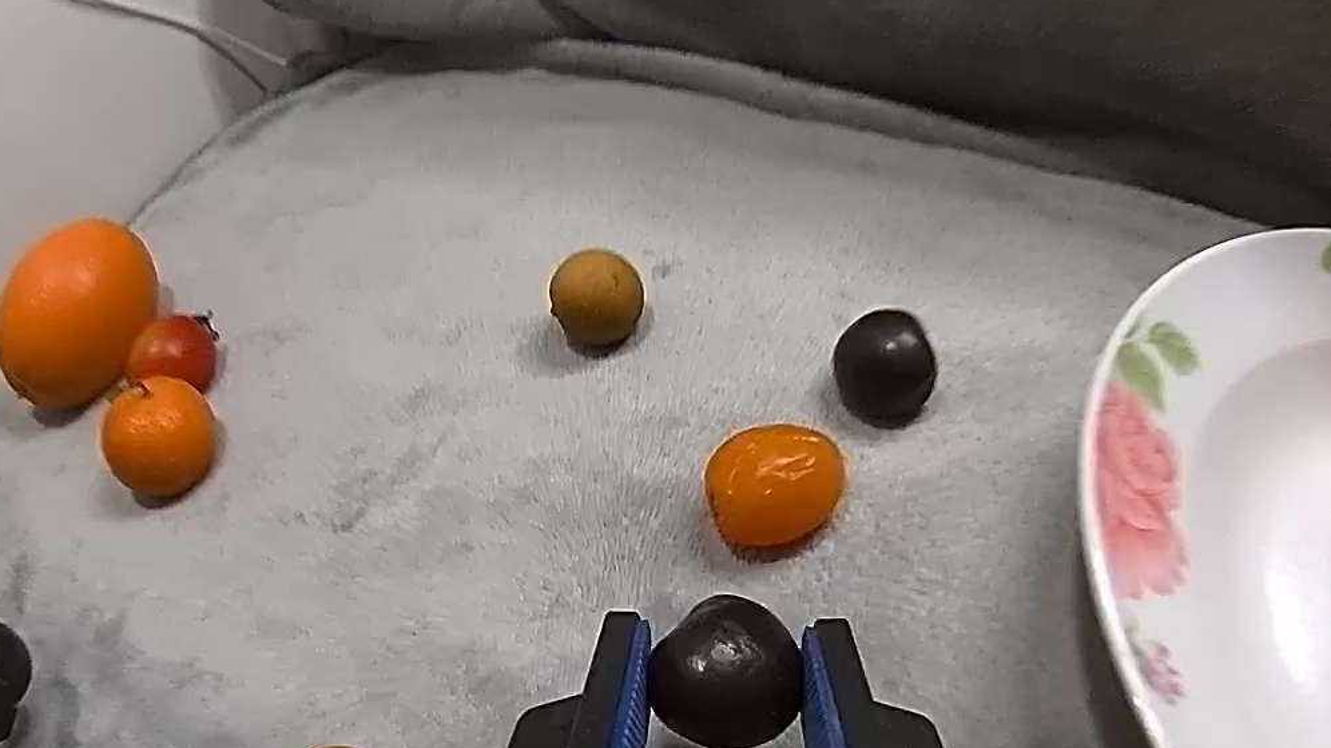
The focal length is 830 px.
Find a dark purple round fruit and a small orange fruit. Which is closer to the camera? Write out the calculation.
Dark purple round fruit: at (727, 684), depth ≈ 11.4 cm
Small orange fruit: at (773, 485), depth ≈ 15.7 cm
Compare the depths: 11.4 < 15.7
Answer: dark purple round fruit
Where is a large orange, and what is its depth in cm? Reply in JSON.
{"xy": [82, 291], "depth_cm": 22.5}
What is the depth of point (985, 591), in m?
0.153
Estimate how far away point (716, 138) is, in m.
0.273
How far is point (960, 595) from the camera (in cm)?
15.3
